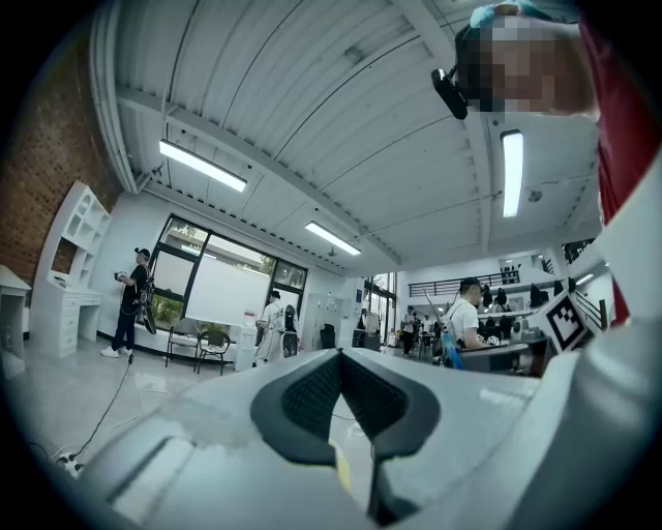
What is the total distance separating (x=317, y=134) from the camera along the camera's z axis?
1252 millimetres

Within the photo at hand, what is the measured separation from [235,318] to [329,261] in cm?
278.5

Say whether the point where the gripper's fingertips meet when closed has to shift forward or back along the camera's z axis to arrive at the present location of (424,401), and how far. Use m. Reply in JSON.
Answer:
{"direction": "back", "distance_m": 0.054}

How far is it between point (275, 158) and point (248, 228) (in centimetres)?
186.9

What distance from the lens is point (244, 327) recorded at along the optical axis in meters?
2.44

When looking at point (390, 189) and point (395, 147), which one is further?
point (390, 189)

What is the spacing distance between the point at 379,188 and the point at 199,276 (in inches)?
136.80

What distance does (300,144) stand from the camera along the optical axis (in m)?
1.37

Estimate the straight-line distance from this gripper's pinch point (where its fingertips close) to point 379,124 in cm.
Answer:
169.2

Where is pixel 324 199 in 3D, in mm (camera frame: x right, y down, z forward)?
(-123, -930, 2054)

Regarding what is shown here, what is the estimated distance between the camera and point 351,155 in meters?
1.45

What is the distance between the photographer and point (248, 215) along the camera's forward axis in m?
2.72

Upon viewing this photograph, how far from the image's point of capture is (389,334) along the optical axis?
5558 mm

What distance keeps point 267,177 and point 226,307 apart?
261.3cm

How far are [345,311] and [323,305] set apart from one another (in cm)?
96.7

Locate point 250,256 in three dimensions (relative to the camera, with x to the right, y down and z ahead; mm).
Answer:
(-1872, -232, 3303)

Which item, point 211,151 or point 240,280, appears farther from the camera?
point 240,280

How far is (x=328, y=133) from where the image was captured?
1232mm

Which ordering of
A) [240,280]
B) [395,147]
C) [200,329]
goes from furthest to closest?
[240,280] → [200,329] → [395,147]

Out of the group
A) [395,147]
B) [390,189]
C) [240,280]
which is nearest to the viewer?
[395,147]

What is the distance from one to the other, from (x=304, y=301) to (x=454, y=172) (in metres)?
3.93

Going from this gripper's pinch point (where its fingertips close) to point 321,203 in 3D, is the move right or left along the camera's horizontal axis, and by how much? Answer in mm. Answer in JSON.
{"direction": "left", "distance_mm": 170}

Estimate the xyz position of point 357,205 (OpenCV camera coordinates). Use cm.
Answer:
(35.4, -89.3, 217.9)

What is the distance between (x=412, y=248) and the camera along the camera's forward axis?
3.11 metres

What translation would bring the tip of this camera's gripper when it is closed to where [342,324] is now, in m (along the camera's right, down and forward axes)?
(0.255, 1.519, 3.946)

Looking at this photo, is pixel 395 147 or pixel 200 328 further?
pixel 200 328

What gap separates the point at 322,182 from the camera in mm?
1858
